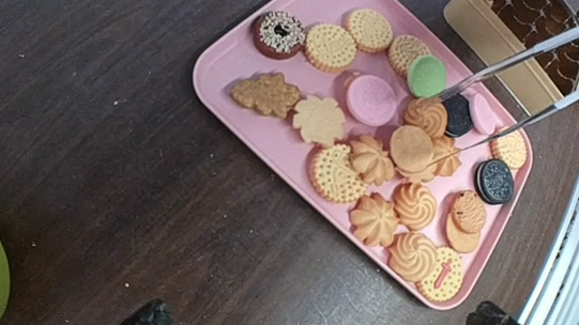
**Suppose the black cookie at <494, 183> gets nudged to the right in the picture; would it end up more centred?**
no

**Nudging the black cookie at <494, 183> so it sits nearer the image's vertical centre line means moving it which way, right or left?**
left

